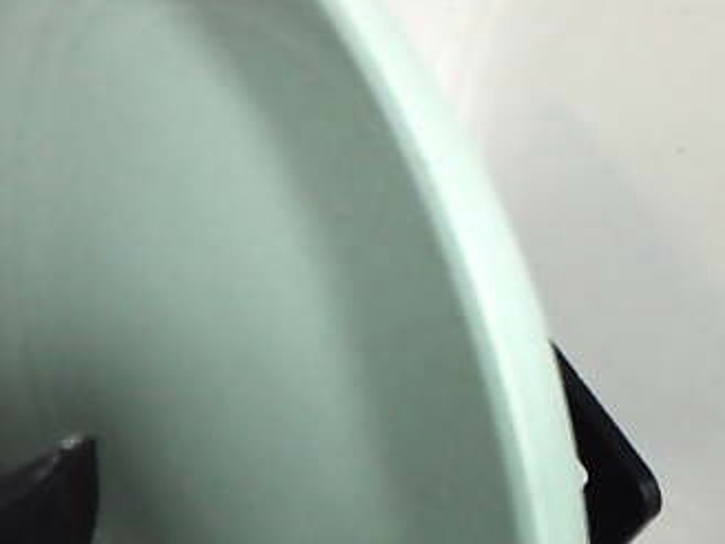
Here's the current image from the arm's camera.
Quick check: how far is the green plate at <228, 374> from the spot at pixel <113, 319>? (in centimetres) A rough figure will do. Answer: 4 centimeters
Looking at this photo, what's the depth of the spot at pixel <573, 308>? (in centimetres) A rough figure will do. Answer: 27 centimeters
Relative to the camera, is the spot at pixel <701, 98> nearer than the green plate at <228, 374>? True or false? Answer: false
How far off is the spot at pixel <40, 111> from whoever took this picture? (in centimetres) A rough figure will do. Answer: 21 centimeters
